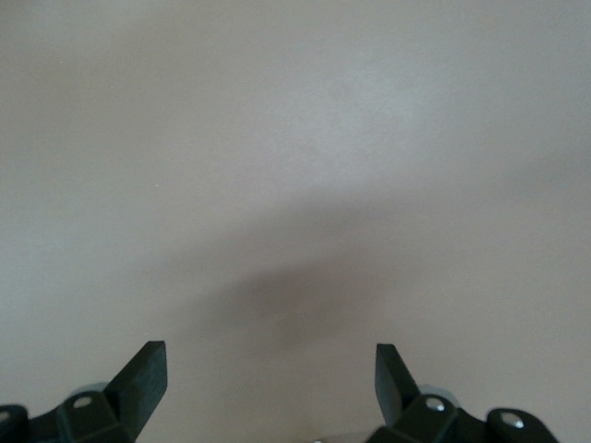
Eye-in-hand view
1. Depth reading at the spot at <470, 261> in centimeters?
approximately 36.3 cm
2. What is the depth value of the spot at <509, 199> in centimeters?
approximately 35.2 cm
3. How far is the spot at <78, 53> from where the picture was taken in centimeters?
approximately 35.7 cm
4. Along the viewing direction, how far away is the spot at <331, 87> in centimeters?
approximately 34.8 cm
